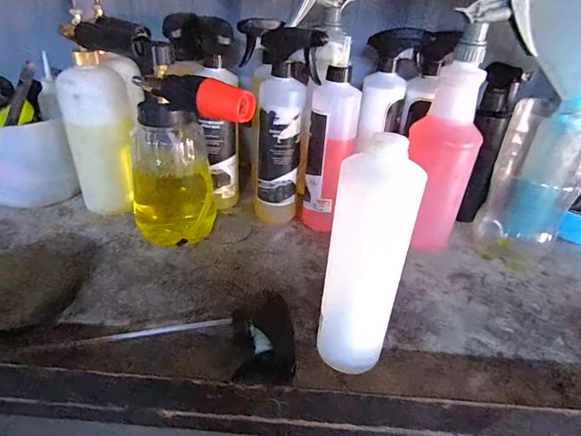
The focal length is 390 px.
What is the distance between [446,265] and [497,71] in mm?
274

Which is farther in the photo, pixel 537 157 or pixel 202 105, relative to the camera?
pixel 537 157

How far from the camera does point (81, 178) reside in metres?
0.549

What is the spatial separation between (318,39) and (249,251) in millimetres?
268

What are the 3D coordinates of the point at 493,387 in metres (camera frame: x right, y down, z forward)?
(0.181, 0.151, 0.351)

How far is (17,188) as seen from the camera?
1.835ft

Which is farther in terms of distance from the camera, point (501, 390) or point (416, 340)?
point (416, 340)

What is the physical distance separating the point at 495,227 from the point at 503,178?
79 millimetres

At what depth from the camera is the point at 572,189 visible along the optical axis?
1.433 feet

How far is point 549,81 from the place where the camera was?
50.6cm

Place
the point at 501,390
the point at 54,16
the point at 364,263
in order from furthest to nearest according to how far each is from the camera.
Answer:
the point at 54,16 > the point at 501,390 > the point at 364,263

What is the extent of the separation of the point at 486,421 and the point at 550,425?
4.7 centimetres

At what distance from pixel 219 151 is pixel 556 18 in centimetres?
47.0

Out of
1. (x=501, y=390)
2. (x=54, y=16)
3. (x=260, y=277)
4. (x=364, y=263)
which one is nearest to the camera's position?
(x=364, y=263)

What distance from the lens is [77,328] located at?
37.4 cm

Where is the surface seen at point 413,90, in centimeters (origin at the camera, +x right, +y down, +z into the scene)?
(17.7, -18.4, 56.4)

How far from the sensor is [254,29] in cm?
51.0

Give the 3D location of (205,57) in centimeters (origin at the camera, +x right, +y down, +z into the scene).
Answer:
(-11.2, -20.9, 50.2)

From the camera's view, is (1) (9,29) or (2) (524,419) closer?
(2) (524,419)

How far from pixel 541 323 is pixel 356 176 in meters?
0.299

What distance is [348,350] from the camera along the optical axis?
334 mm

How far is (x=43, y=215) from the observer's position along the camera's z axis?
1.838ft

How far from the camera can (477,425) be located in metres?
0.327
